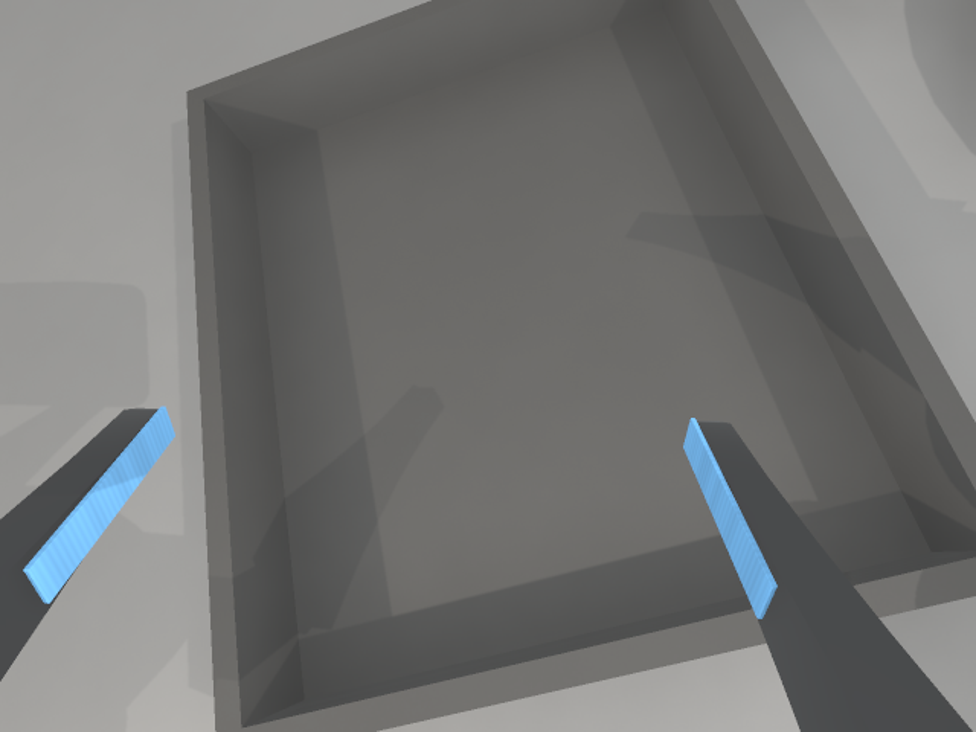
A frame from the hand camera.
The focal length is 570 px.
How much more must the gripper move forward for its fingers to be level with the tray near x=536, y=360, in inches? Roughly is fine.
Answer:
3 inches
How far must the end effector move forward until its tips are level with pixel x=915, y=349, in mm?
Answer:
45 millimeters
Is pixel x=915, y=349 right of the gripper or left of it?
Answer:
Right
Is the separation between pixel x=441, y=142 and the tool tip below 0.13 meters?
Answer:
Nope
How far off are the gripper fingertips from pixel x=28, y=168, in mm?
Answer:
311 millimeters
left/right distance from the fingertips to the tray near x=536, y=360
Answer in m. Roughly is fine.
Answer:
Right by 0.03 meters
